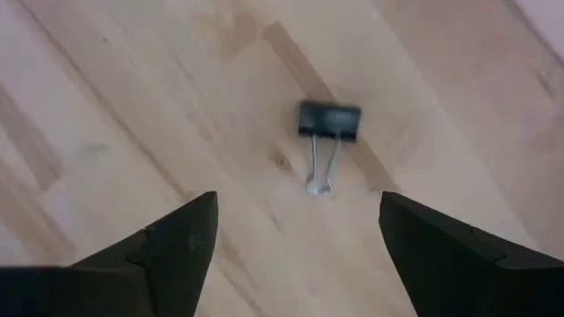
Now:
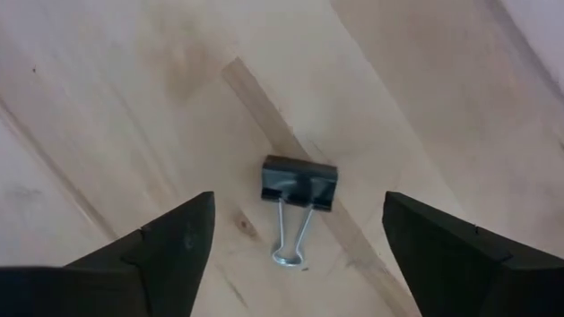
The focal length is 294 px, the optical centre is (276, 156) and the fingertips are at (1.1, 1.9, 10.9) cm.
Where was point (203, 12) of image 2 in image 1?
out of view
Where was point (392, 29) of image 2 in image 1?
out of view
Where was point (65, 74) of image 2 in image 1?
[130, 42]
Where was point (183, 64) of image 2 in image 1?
[230, 27]
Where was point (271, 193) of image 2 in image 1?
[306, 131]
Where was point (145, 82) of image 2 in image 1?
[198, 45]
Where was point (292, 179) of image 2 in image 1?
[323, 119]
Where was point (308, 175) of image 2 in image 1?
[335, 115]
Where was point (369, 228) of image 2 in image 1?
[387, 157]
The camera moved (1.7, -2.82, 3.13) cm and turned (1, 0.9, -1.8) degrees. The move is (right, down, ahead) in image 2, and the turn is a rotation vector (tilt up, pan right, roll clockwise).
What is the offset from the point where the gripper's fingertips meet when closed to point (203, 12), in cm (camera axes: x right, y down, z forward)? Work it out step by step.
Same point in image 1: out of view, so can't triangulate
Estimated depth ≈ 13.0 cm
Right of the camera ≈ -3.3 cm
Down from the camera ≈ -6.5 cm
From the fingertips = (right, down, depth) − fingertips = (-3.3, -6.5, 13.0) − (1.1, 1.9, 10.9) = (-4.4, -8.4, 2.1) cm
Between the fingers? no
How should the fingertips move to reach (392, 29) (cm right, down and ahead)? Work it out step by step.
Same point in image 1: out of view, so can't triangulate
Estimated depth ≈ 11.9 cm
Right of the camera = (x − centre x) × depth ÷ focal length = (392 − 276) × 11.9 ÷ 294 = 4.7 cm
Down from the camera = (y − centre y) × depth ÷ focal length = (29 − 156) × 11.9 ÷ 294 = -5.1 cm
From the fingertips = (right, down, depth) − fingertips = (4.7, -5.1, 11.9) − (1.1, 1.9, 10.9) = (3.6, -7.0, 1.0) cm
Between the fingers? no
